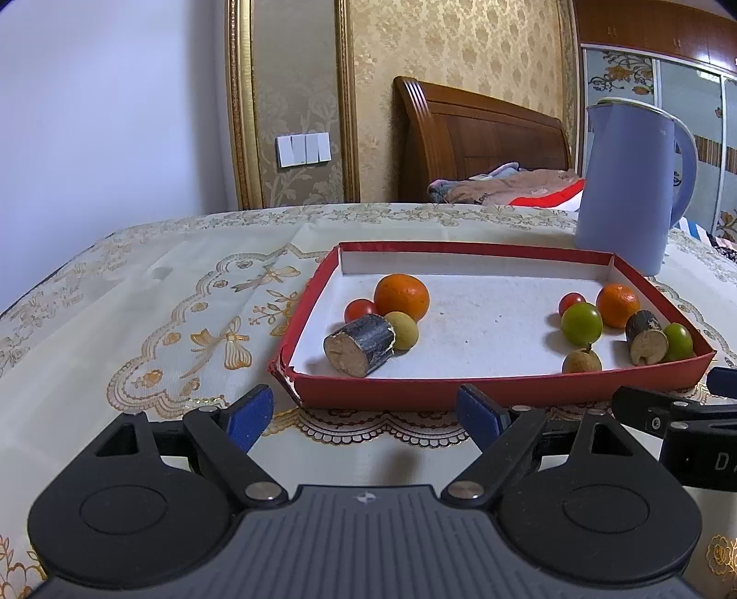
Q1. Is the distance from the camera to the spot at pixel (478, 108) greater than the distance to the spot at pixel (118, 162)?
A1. Yes.

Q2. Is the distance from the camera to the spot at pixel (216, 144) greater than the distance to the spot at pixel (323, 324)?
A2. Yes.

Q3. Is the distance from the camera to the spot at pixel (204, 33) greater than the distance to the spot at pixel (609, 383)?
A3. Yes.

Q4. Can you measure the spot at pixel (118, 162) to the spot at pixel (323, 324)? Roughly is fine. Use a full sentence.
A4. A straight line from the spot at pixel (118, 162) to the spot at pixel (323, 324) would be 80 centimeters long.

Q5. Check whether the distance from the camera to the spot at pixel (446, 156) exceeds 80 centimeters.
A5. Yes.

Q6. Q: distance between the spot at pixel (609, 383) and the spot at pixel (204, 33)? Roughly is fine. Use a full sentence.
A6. The spot at pixel (609, 383) and the spot at pixel (204, 33) sit about 110 centimeters from each other.

